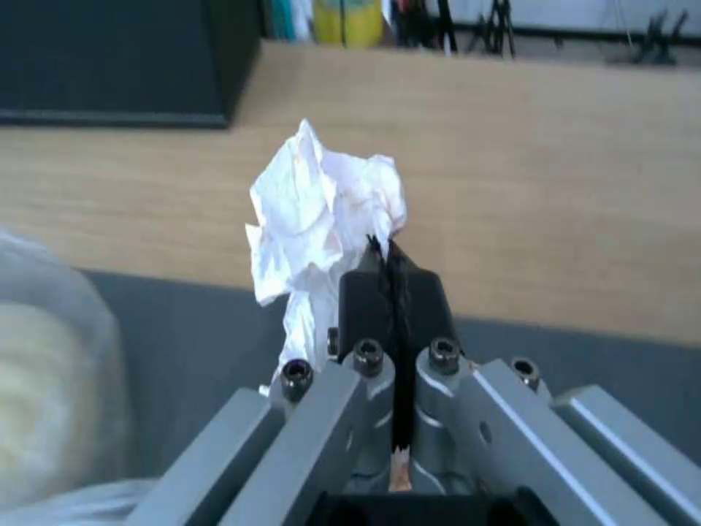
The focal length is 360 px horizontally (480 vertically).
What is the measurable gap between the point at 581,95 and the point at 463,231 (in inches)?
7.59

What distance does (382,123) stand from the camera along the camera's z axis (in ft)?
0.915

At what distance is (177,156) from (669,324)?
30.7 centimetres

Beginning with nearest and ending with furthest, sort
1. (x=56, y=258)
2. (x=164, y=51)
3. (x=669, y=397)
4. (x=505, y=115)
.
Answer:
(x=669, y=397)
(x=56, y=258)
(x=164, y=51)
(x=505, y=115)

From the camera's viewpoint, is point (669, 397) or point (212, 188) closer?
point (669, 397)

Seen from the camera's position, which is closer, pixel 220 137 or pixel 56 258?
pixel 56 258

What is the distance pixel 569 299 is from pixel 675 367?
48 millimetres

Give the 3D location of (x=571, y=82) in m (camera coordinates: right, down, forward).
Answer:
(0.202, -0.125, 0.327)

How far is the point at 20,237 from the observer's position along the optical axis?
0.682ft

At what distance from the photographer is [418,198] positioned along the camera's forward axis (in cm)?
23.2

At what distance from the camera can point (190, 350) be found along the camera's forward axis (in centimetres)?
16.9

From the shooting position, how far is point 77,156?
24.9 centimetres

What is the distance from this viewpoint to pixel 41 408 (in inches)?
4.72

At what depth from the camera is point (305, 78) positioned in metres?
0.317

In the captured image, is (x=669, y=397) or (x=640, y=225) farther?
(x=640, y=225)

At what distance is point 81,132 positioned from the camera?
26.6 centimetres

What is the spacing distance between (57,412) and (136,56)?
19.3 centimetres

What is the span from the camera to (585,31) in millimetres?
2299

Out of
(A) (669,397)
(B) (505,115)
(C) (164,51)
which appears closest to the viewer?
(A) (669,397)

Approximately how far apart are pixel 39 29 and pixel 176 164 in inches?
4.16

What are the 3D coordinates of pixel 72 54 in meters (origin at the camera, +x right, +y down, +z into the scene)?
(-0.192, -0.107, 0.242)

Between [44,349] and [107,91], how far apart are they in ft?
0.608

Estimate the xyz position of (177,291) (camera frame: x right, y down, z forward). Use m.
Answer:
(-0.093, 0.011, 0.187)
